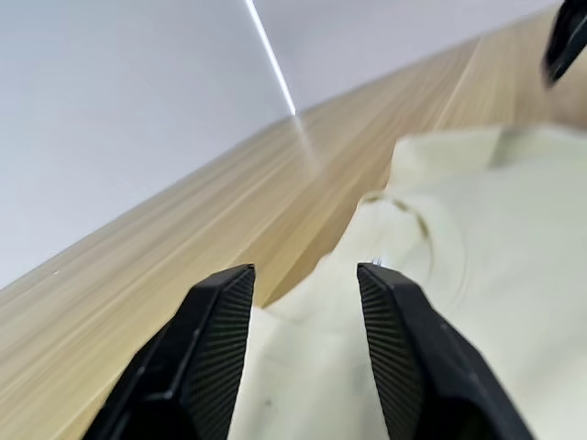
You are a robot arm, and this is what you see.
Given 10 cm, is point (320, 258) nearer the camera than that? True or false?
False.

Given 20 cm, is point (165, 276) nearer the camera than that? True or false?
False.

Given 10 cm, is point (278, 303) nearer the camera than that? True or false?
False.

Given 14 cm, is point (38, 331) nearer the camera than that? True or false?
False.

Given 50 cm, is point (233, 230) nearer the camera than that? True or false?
True.

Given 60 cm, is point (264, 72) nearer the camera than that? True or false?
False.

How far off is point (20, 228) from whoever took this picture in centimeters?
50.7 cm.

